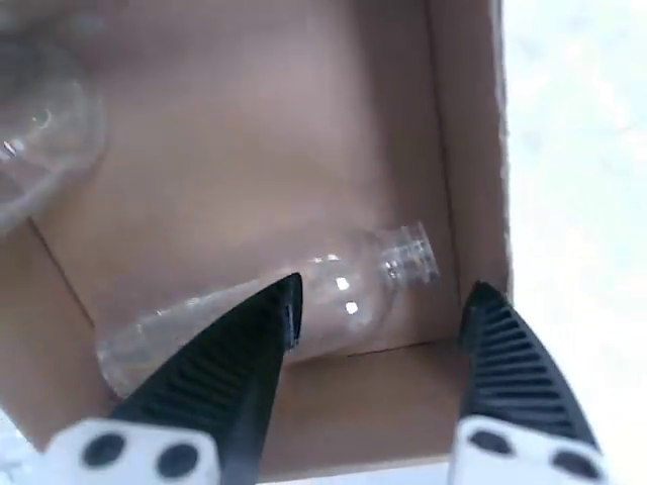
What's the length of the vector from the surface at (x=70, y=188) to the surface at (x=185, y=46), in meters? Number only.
0.071
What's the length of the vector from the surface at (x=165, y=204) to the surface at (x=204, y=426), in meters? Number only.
0.113
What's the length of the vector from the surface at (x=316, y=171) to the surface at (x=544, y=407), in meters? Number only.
0.113
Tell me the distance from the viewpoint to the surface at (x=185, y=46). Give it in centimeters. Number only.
15.2
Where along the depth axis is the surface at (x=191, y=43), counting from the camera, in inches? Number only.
6.0
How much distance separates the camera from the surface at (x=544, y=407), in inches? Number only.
3.4
